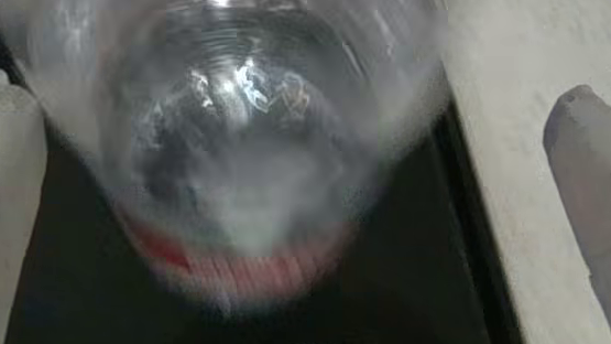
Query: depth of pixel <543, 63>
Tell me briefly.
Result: Its depth is about 23.4 cm.
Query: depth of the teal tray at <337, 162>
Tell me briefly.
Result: I don't see the teal tray anywhere in the frame.
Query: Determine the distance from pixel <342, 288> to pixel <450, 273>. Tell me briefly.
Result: I get 3.1 cm.
